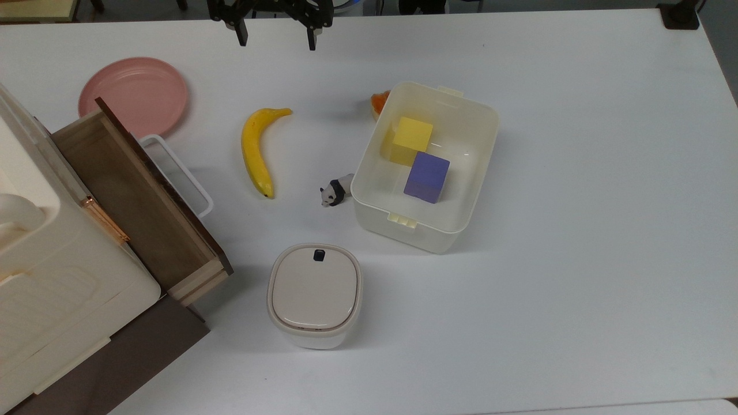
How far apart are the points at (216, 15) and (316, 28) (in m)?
0.123
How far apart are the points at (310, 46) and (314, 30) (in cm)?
2.7
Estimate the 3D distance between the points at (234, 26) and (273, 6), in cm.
6.7
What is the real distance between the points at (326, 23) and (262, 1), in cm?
7.9
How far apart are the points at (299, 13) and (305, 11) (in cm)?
2.9
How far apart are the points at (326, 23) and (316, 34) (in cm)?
2.9
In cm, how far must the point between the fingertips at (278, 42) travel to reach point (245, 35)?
4.3
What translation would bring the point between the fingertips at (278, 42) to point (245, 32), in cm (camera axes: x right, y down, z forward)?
-4.3, -1.2, -0.3
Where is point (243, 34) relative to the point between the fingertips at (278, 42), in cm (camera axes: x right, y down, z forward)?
-4.3, -0.5, -1.4
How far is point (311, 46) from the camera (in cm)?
67.2
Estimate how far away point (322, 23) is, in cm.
63.3
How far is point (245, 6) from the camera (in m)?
0.611
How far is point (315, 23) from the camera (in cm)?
63.7
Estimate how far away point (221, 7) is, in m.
0.639
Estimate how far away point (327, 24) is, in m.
0.633
